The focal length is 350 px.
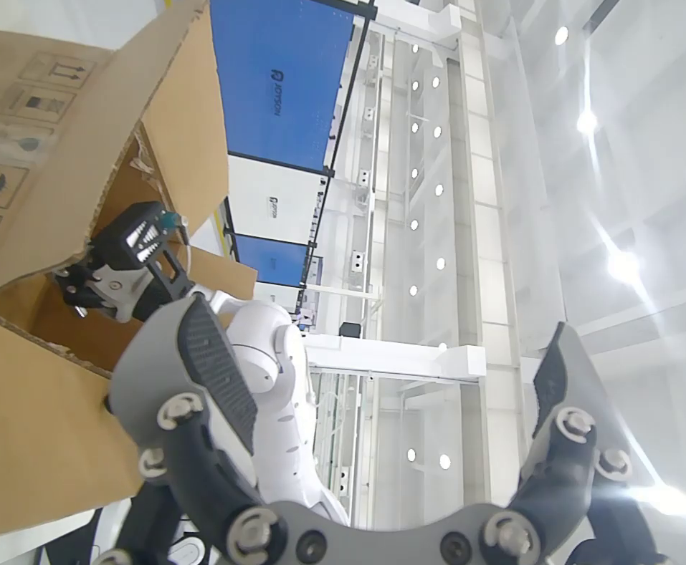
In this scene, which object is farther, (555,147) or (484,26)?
(484,26)

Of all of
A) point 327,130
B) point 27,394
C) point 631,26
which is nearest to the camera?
point 27,394

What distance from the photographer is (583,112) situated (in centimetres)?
439.4

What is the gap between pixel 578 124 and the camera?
4455mm

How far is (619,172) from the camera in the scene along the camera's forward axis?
12.606 feet

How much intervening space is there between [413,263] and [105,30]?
6.56 meters

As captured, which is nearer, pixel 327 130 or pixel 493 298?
pixel 327 130

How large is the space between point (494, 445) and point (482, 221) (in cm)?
341.5

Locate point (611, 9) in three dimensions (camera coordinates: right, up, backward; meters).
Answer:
(3.493, 3.650, -4.060)

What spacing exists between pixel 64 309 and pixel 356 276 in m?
7.17

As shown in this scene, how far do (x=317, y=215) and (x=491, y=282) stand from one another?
9.733ft

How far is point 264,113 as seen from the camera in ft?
8.98

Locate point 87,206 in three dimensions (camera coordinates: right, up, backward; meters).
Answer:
(-0.116, 0.034, -0.167)

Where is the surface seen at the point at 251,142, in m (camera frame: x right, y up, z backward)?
(-0.761, 1.163, -3.007)

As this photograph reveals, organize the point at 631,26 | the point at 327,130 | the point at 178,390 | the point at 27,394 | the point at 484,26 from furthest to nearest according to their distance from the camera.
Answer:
1. the point at 484,26
2. the point at 631,26
3. the point at 327,130
4. the point at 27,394
5. the point at 178,390

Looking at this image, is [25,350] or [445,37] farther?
[445,37]

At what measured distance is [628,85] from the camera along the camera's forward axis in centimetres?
378.7

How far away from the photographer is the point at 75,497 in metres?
0.23

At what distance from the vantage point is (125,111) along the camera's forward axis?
20.0cm

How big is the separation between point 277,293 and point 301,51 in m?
4.00

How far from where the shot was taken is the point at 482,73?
6364mm

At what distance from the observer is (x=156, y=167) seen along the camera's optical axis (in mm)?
410

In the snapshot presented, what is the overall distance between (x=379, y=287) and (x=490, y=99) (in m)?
4.19
